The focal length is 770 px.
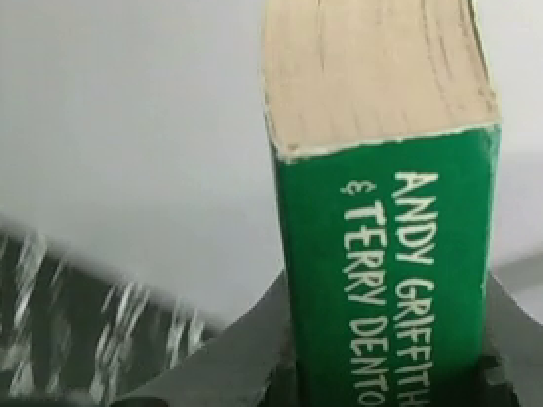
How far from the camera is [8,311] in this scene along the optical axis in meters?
0.78

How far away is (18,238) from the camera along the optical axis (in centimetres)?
81.7

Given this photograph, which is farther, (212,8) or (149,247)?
(149,247)

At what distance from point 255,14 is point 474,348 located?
515mm

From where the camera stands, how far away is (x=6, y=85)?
63.8 cm

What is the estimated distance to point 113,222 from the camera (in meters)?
0.82

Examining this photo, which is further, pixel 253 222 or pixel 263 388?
pixel 253 222

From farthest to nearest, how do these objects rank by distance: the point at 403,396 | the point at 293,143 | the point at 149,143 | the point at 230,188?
the point at 230,188 → the point at 149,143 → the point at 403,396 → the point at 293,143

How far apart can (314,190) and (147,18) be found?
0.53 metres

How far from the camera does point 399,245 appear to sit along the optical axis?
79mm

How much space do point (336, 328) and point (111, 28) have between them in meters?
0.54

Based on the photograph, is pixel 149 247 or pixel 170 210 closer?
pixel 170 210

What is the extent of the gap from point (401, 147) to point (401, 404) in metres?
0.04

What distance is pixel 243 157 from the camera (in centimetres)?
72.9

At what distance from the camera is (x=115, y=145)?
708 mm

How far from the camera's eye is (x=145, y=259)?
0.89m

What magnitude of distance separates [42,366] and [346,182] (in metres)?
0.76

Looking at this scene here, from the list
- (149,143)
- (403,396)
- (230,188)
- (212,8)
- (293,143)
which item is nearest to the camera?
(293,143)

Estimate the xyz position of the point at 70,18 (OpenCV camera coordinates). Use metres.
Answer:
(-0.142, -0.133, 0.579)

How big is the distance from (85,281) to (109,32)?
0.36 m

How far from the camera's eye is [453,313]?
0.280 feet

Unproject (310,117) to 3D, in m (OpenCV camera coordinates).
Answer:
(0.004, -0.008, 0.074)

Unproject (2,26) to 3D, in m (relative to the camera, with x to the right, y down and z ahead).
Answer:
(-0.189, -0.127, 0.584)
